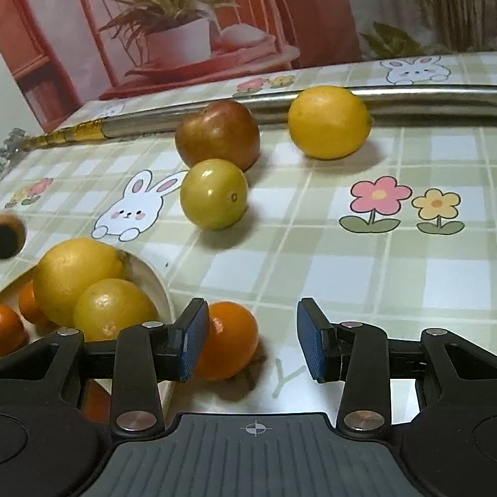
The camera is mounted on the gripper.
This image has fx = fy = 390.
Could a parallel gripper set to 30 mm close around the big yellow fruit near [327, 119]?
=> No.
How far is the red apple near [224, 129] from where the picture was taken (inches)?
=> Approximately 11.2 in.
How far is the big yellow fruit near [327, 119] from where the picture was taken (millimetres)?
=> I'd estimate 261 mm.
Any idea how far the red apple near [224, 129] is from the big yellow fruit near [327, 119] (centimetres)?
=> Approximately 7.7 cm.
